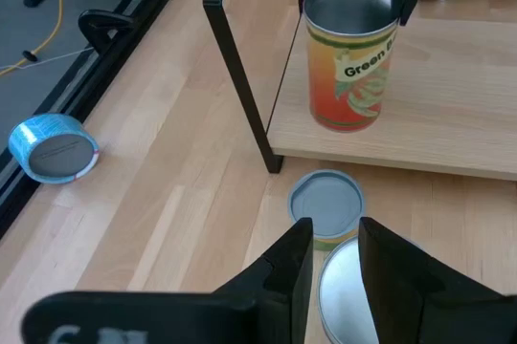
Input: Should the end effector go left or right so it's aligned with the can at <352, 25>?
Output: right
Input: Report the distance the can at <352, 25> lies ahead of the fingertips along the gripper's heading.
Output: 13.4 cm
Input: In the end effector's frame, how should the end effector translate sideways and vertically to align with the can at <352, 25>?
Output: 2.1 cm to the right; 8.0 cm up
